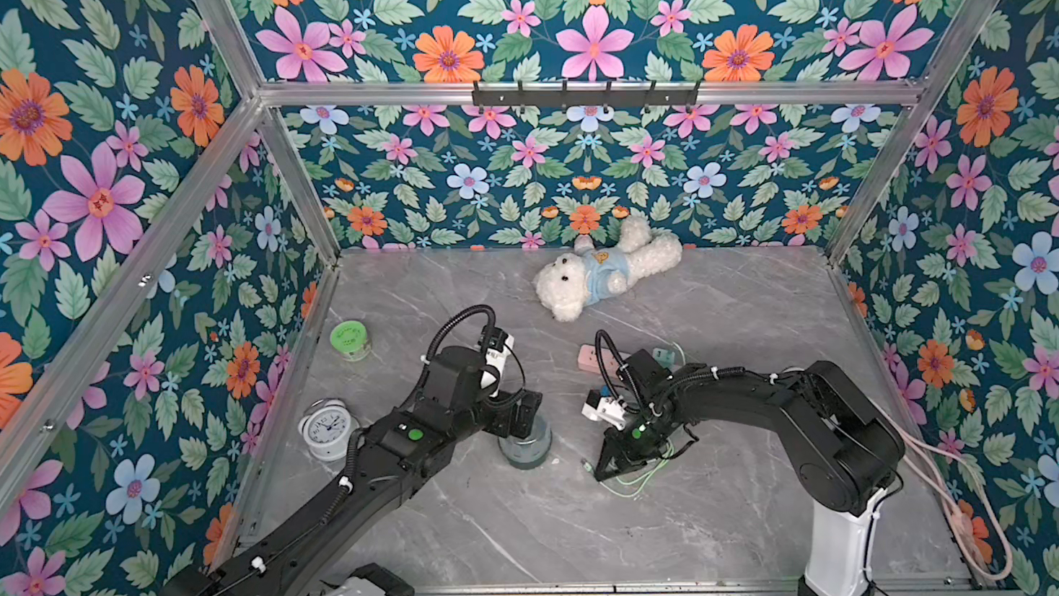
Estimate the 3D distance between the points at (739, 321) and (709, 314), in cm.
6.3
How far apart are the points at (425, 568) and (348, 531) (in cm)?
28.0
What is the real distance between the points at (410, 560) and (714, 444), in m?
0.538
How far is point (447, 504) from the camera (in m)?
0.874
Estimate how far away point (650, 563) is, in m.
0.812
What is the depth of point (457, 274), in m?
1.192
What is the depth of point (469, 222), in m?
1.208
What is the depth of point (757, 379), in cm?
61.3
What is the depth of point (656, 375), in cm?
81.0
